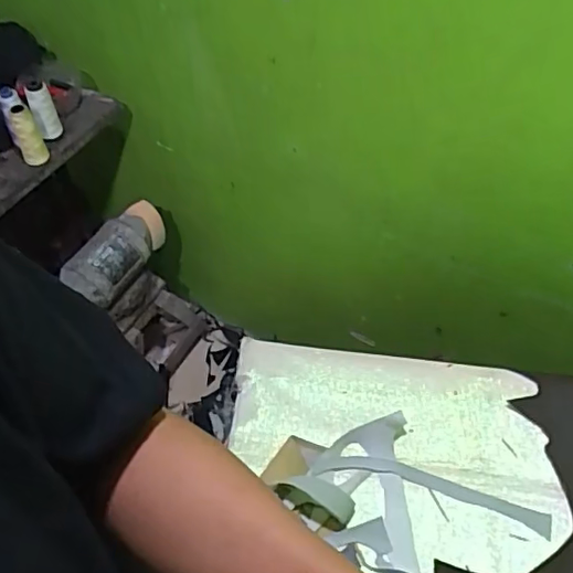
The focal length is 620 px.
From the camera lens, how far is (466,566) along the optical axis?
68.6cm

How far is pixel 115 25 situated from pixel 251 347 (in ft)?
2.50

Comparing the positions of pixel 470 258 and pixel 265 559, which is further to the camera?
pixel 470 258

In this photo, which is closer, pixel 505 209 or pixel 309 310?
pixel 505 209

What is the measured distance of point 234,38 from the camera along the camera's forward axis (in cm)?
109.0

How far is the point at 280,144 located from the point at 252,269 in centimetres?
37.9

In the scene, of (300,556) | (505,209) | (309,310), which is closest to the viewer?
(300,556)

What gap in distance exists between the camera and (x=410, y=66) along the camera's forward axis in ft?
3.31

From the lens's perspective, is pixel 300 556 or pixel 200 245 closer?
pixel 300 556

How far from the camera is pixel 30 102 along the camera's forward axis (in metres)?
1.13

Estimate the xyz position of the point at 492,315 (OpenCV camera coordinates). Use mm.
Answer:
(366, 51, 1120)

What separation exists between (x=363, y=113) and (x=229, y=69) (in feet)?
0.88

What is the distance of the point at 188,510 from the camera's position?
36.5cm

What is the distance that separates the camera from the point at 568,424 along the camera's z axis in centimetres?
77.2

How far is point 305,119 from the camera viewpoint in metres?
1.13

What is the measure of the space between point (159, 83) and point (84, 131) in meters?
0.20

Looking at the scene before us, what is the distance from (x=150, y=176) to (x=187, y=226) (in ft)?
0.48

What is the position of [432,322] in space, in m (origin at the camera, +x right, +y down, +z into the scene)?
(0.288, 0.072, 1.244)

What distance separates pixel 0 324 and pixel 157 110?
109.6 cm

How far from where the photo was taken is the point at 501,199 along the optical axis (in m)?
0.96

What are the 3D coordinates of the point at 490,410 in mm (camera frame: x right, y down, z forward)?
(256, 155, 792)

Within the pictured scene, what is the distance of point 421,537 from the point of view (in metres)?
0.71

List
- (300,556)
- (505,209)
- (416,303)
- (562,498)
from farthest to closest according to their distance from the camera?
(416,303)
(505,209)
(562,498)
(300,556)
